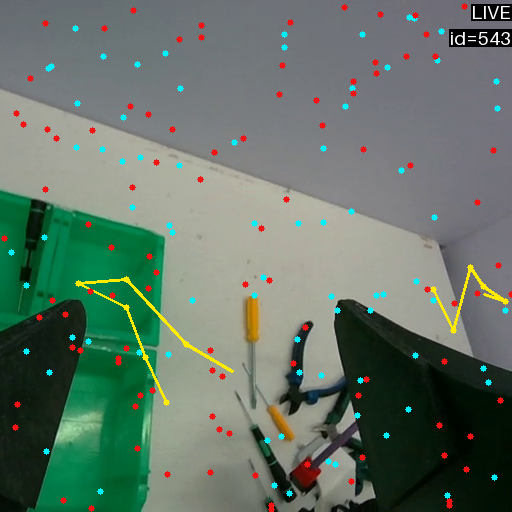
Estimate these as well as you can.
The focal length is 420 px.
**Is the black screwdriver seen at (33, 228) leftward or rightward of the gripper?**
Left

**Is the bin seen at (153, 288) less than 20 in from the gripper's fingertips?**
Yes

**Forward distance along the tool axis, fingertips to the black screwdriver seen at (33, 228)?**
9.3 in

